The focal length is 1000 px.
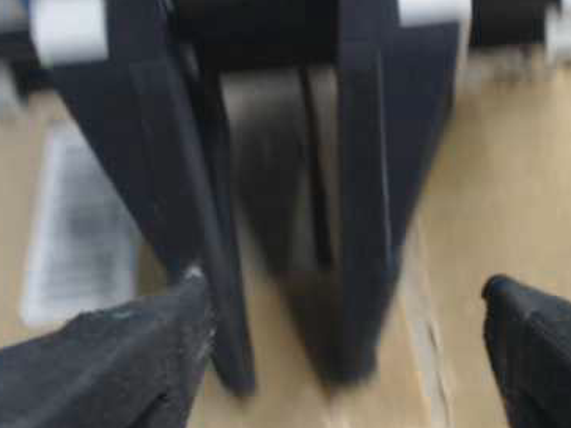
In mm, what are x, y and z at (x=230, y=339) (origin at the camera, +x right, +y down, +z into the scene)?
(-10, 24, 190)

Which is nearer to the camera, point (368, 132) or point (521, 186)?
point (368, 132)

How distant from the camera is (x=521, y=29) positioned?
0.657ft

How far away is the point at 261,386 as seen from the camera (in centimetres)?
22.0

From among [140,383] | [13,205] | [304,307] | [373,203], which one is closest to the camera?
[140,383]

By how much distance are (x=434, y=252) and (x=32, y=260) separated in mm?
104

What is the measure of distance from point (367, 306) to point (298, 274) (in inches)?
2.09

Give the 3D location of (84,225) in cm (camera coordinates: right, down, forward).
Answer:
(-5.2, 0.3, 26.1)

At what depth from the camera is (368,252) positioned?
0.590 ft

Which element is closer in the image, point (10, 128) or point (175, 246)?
point (175, 246)

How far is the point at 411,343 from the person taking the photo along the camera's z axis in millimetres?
217

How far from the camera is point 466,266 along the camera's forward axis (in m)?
0.225

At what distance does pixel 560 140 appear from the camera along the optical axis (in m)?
0.237

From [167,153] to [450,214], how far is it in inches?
3.05

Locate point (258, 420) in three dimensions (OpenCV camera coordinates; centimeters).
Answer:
(-0.6, 4.5, 21.6)

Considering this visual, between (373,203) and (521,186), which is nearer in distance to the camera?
(373,203)

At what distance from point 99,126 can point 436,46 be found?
63 mm

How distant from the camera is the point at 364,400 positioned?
212 mm

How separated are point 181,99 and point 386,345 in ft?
0.233

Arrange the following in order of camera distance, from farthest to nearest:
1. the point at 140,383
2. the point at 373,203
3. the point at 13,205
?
the point at 13,205, the point at 373,203, the point at 140,383

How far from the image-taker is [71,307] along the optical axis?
24.8cm

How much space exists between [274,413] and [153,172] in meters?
0.063

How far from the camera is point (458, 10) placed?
182 millimetres
